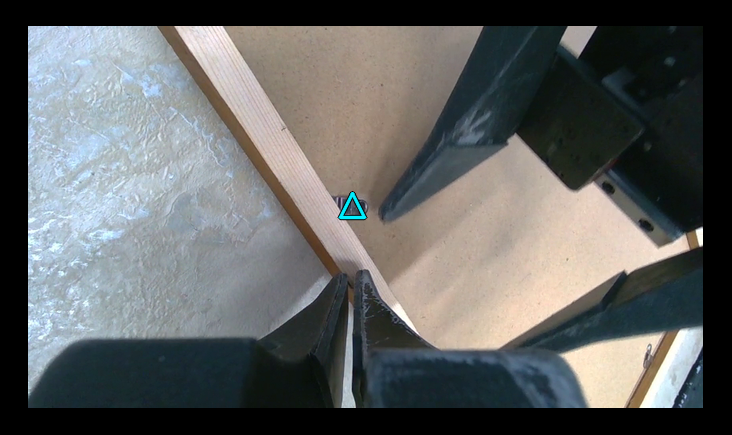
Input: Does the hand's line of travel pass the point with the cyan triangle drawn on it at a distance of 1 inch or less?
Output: yes
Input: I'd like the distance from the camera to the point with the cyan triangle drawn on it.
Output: roughly 6.2 inches
